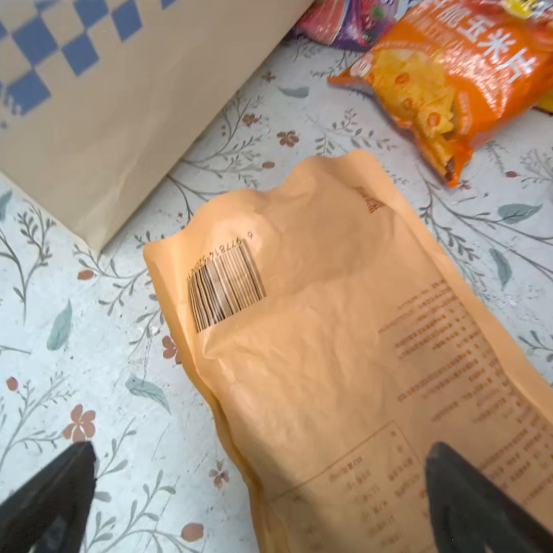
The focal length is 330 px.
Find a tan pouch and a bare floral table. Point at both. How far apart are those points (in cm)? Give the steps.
Tan pouch: pixel (316, 315), depth ≈ 17.6 cm
Bare floral table: pixel (32, 341), depth ≈ 20.4 cm
Difference in the image plane ≈ 16.9 cm
Depth difference = 20.4 - 17.6 = 2.8 cm
Straight-line distance = √(difference in the image plane² + depth difference²) = √(16.9² + 2.8²) = 17.1 cm
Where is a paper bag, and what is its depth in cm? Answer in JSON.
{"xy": [88, 81], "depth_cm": 15.7}
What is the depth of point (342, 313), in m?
0.178
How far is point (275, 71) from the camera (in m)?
0.295
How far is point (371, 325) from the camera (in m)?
0.175
